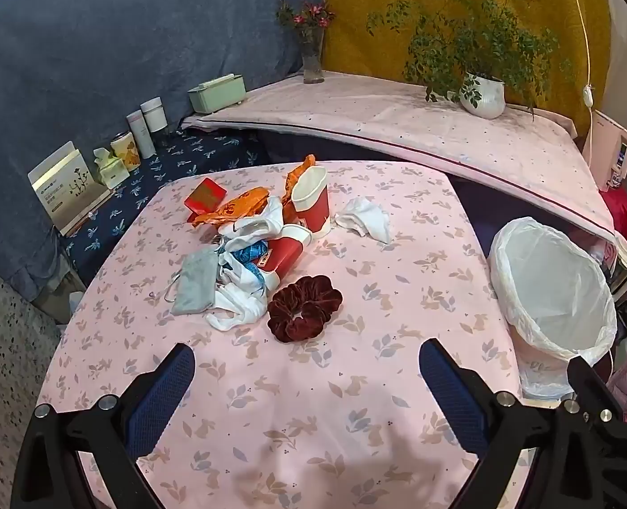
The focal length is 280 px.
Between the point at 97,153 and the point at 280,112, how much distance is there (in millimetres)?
645

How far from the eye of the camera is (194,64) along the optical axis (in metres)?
0.834

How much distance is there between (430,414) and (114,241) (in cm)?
70.5

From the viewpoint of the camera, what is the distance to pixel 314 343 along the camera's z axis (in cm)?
29.2

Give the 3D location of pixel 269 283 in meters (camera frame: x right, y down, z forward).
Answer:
(-0.051, 0.033, 0.317)

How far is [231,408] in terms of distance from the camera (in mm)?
245

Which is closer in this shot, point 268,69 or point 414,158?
point 414,158

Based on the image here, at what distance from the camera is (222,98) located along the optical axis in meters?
0.861

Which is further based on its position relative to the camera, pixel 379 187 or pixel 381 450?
pixel 379 187

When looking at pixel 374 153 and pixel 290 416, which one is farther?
pixel 374 153

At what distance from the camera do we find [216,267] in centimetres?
35.2

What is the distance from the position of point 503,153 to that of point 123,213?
0.969m

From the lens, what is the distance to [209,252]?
1.213 feet

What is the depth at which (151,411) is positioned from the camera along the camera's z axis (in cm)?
6.7

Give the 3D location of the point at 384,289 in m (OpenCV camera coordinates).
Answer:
(0.088, 0.043, 0.333)

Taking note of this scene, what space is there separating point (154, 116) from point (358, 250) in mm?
933

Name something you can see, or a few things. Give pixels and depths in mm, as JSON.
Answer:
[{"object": "table", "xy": [303, 418], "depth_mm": 233}]

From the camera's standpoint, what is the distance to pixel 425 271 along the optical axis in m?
0.344
